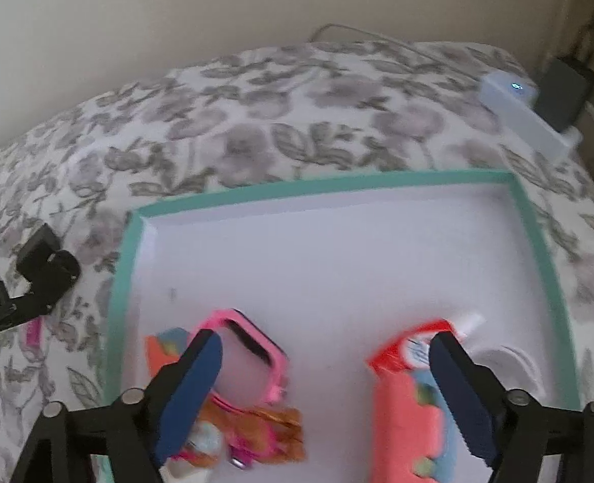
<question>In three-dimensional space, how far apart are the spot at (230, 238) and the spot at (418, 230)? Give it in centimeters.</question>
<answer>It comes to 13.2 cm.</answer>
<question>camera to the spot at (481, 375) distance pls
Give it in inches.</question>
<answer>Around 2.9 in.</answer>
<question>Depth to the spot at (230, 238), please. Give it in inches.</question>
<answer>It's about 8.8 in away.</answer>
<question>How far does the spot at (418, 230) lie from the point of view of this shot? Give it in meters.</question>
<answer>0.200 m from the camera.</answer>
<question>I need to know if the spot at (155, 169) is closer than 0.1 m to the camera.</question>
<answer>no</answer>
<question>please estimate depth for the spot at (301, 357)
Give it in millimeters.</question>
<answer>175 mm or so.</answer>
